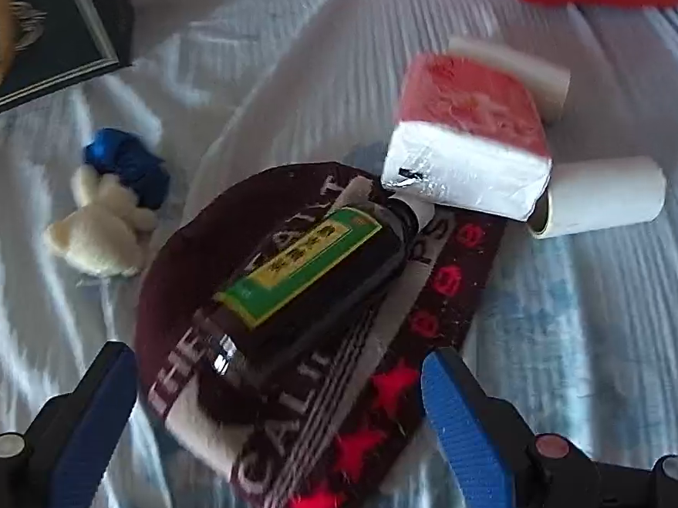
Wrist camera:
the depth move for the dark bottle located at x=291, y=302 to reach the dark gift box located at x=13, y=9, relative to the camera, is farther
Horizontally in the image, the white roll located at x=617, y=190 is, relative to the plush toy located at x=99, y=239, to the right.
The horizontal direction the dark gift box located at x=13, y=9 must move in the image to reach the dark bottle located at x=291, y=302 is right.
